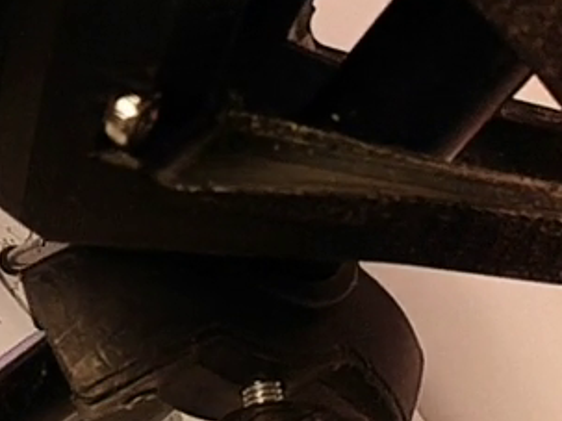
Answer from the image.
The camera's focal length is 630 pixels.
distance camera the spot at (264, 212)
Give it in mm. 65 millimeters
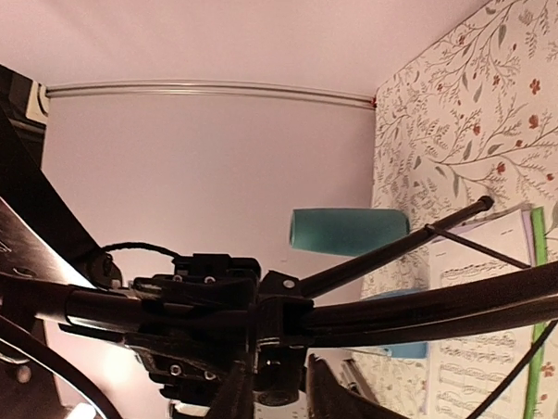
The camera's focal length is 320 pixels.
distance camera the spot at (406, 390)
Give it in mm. 468 millimeters
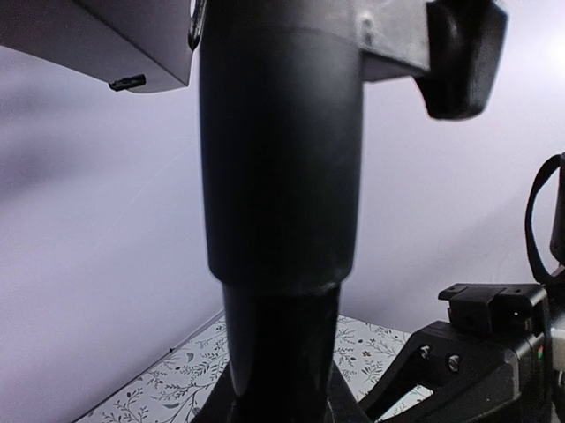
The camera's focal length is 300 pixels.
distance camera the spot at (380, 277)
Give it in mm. 629 millimeters
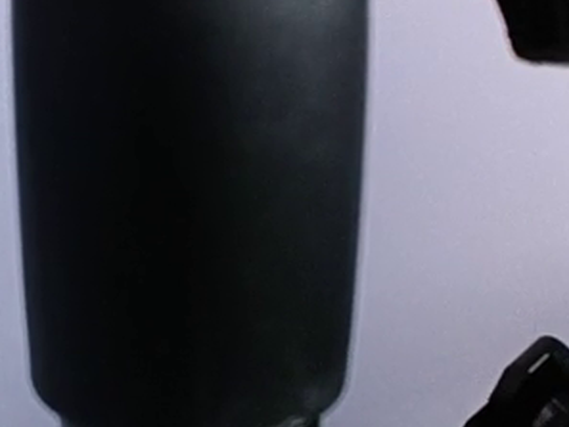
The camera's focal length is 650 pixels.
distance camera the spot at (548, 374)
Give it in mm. 129 millimeters
